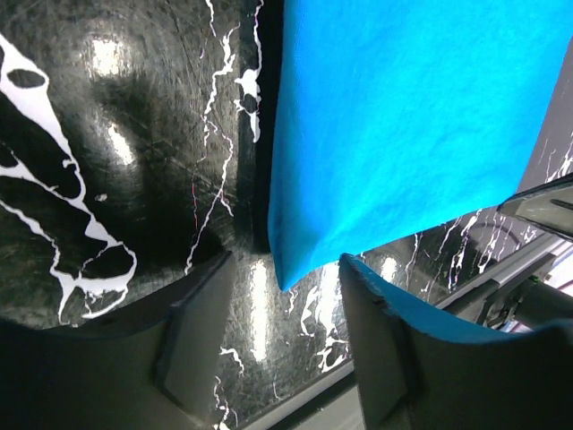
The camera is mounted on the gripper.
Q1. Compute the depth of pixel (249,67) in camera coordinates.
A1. Around 12.3 cm.

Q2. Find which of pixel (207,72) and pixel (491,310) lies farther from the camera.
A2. Pixel (491,310).

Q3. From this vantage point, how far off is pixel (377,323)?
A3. Around 8.9 cm.

